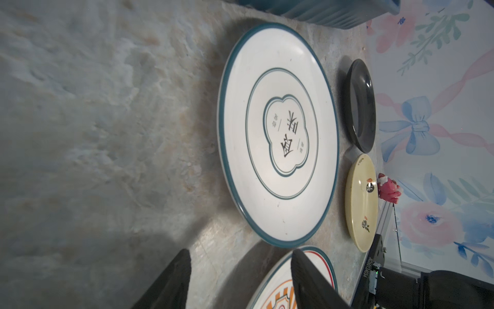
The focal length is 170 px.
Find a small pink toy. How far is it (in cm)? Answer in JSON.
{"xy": [390, 190], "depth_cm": 39.5}
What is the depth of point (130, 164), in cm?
8.9
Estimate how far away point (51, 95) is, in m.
0.071
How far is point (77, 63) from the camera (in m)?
0.077
